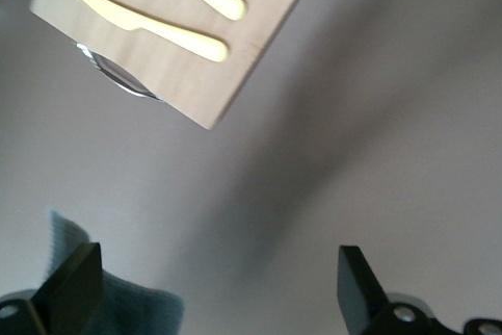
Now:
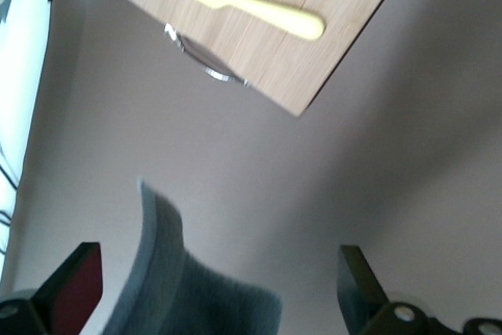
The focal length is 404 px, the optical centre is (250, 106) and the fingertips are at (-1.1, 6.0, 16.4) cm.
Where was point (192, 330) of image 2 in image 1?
[101, 334]
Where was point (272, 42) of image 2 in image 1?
[182, 63]
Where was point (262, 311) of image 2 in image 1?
[164, 312]
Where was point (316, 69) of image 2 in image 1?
[223, 87]
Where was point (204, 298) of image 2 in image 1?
[112, 304]
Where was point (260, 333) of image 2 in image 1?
[162, 331]
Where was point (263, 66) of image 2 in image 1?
[174, 84]
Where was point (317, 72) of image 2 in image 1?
[224, 90]
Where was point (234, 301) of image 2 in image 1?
[139, 305]
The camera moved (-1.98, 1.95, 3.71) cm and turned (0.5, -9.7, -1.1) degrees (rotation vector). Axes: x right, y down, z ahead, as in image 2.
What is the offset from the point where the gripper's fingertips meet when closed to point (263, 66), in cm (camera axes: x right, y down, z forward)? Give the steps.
Match in image 1: (174, 84)
Lens distortion: small
Without the rotation = (174, 84) rotated by (-0.5, 9.7, 1.1) degrees = (244, 87)
Disparity in y = 87 - 66 = 21 px
Pixels from centre = 87 - 106 = -19 px
Depth = (focal length * move down - pixels from centre * move ahead) / disparity = (404 * 1.95 - (-19) * 3.71) / 21 = (787.8 - (-70.49)) / 21 = 858.29 / 21 = 40.9 cm
Right of the camera = (x - centre x) * depth / focal length = (263 - 250) * 40.9 / 404 = 1.3 cm
Down from the camera = (y - centre y) * depth / focal length = (66 - 106) * 40.9 / 404 = -4.0 cm
Offset = (right, down, depth) - fingertips = (1.3, -4.0, 40.9) - (-1.1, 6.0, 16.4) = (2.4, -10.0, 24.5) cm
Between the fingers? no
